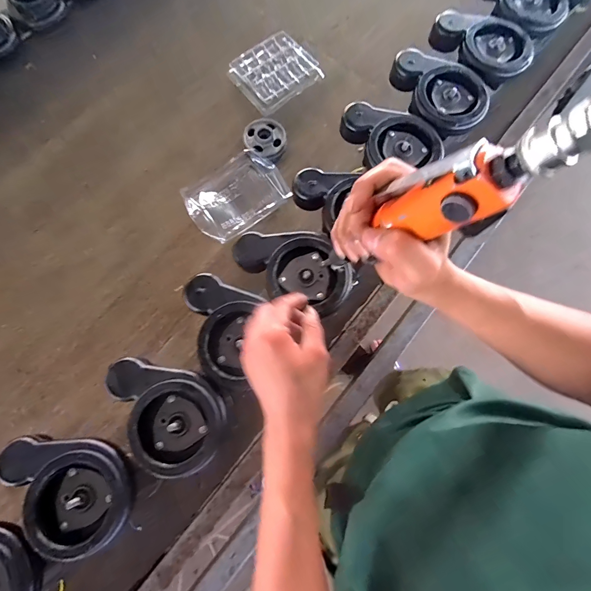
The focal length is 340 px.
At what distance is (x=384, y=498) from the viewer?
352 mm

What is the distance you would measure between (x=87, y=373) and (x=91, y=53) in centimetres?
73.9

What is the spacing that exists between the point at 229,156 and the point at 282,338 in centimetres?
64.9

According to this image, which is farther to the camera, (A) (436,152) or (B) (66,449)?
(A) (436,152)

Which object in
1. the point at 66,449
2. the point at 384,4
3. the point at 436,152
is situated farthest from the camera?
the point at 384,4

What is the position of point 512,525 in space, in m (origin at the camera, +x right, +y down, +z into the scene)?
(0.159, 0.168, 0.247)

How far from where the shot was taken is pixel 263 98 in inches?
29.21

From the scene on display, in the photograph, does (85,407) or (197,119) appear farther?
(197,119)

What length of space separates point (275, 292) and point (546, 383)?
316 mm

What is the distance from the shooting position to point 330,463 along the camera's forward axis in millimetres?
628

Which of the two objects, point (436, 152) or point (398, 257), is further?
point (436, 152)

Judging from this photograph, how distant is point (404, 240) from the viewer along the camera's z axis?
229 millimetres

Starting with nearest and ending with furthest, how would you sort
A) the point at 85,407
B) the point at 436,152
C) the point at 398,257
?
the point at 398,257, the point at 436,152, the point at 85,407

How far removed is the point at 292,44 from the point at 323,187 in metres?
0.49

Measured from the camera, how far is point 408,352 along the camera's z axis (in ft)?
4.03

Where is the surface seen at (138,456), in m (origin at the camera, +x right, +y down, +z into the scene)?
(-0.186, 0.191, 0.400)

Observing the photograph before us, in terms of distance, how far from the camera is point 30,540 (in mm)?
375

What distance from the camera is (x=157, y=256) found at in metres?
0.68

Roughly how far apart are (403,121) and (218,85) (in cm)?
51.2

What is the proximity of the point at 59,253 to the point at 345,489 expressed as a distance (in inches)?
25.43

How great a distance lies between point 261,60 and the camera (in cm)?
76.2

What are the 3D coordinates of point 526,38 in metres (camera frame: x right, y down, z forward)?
(0.386, -0.428, 0.563)

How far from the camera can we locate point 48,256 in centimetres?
63.5
